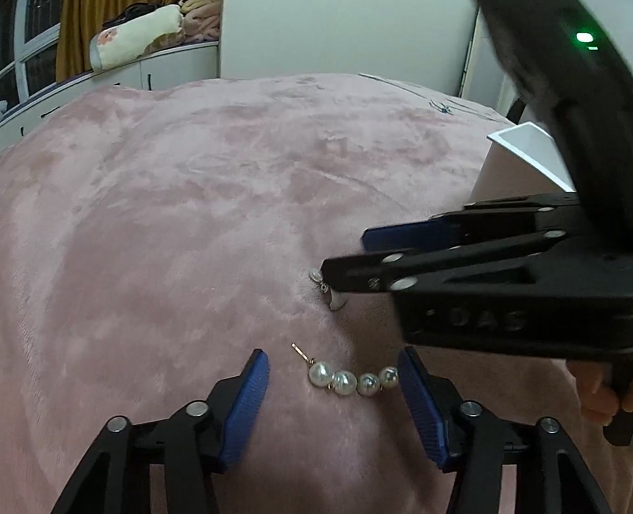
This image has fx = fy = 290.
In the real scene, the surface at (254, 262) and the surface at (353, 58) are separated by 122 centimeters, point to point.
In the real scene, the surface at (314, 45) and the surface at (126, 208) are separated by 108 centimeters, point to point.
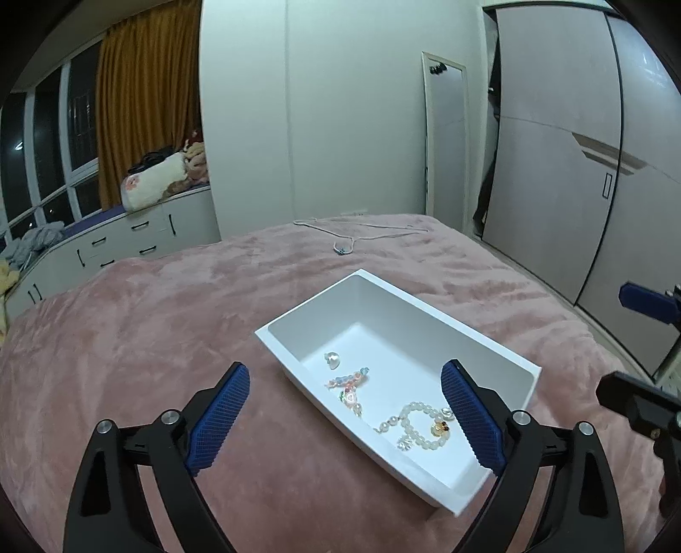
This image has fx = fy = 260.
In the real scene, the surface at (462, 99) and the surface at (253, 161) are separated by 137 centimeters, point to point.
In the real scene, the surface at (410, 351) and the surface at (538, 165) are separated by 159 centimeters, point to point.
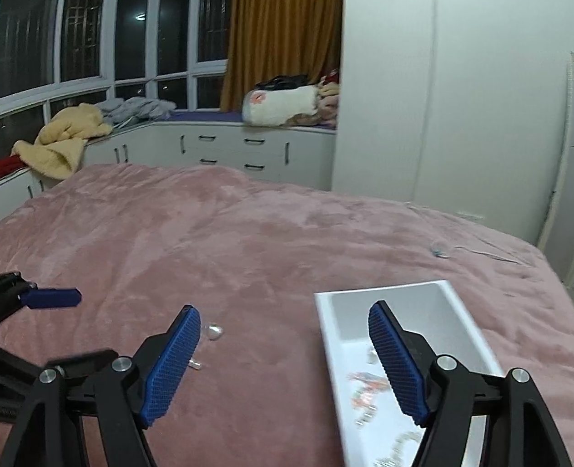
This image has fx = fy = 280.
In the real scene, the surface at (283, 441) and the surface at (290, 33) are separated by 226 centimeters, point to point.
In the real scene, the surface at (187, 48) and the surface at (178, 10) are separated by 49 centimeters, point to point.
